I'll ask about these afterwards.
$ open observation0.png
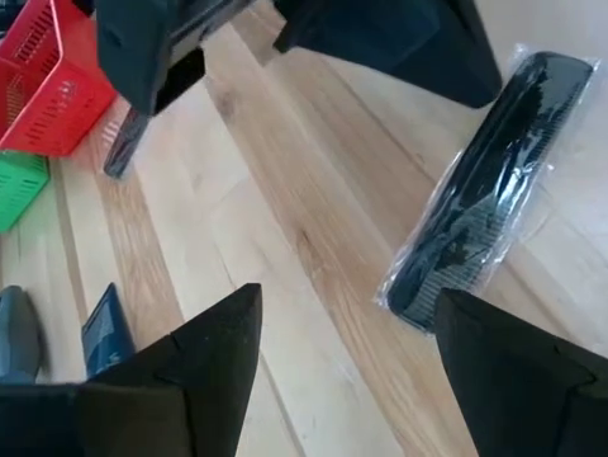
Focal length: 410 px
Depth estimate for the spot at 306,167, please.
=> ~231 millimeters
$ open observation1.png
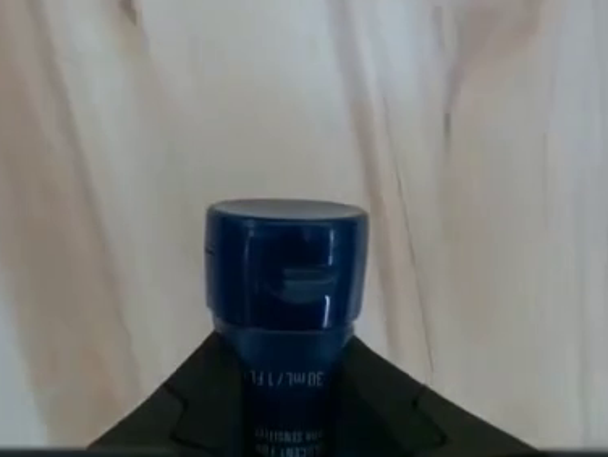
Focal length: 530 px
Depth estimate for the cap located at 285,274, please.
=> ~81 millimeters
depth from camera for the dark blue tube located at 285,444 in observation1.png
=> ~83 millimeters
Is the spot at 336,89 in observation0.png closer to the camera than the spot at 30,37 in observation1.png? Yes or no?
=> no
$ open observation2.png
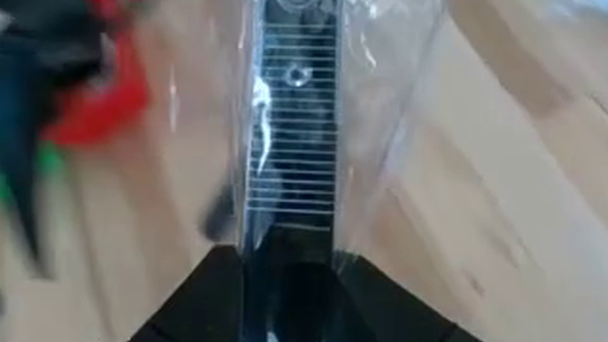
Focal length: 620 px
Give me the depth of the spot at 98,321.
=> ~514 millimeters
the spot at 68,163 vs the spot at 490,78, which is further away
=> the spot at 68,163
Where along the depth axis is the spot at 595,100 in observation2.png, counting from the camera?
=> ~414 millimeters
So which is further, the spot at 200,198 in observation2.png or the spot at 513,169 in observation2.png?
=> the spot at 200,198 in observation2.png
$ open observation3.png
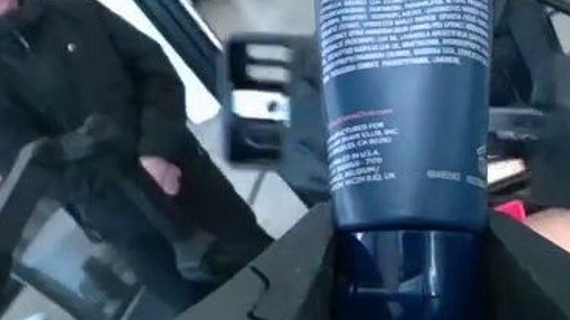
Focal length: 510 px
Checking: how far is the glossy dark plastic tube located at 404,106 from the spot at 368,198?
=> ~19 millimeters
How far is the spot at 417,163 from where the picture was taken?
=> ~90 millimeters
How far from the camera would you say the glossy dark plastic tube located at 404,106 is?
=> ~94 millimeters
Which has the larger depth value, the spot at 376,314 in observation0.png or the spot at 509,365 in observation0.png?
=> the spot at 376,314 in observation0.png
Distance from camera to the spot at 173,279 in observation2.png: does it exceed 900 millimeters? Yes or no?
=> no
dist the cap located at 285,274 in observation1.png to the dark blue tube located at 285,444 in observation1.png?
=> ~28 millimeters
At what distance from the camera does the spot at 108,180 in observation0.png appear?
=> ~349 millimeters
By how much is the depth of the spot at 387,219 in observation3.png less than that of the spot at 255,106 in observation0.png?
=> 179 millimeters
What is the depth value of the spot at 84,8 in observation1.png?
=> ~138 millimeters
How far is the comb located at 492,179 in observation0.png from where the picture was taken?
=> ~172 millimeters
